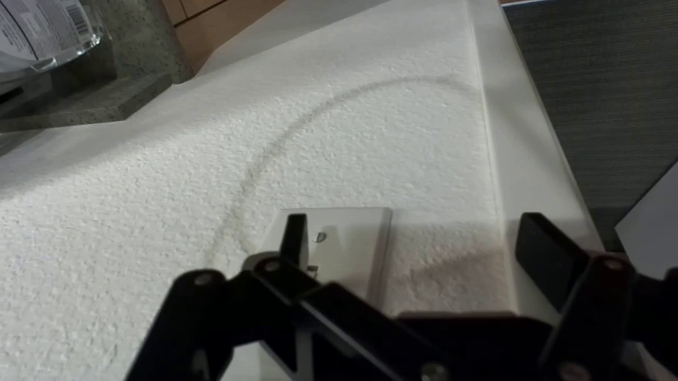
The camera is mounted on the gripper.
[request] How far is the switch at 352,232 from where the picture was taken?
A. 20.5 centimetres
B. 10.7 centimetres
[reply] A.
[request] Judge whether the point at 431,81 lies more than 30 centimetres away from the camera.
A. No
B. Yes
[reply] B.
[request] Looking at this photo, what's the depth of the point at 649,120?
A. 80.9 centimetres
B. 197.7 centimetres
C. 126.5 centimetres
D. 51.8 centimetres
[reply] C.
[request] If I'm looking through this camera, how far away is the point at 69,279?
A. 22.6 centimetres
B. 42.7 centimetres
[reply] A.
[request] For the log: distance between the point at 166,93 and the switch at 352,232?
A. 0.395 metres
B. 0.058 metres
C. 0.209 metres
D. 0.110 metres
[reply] A.
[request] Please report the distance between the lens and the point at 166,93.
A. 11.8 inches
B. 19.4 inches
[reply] B.
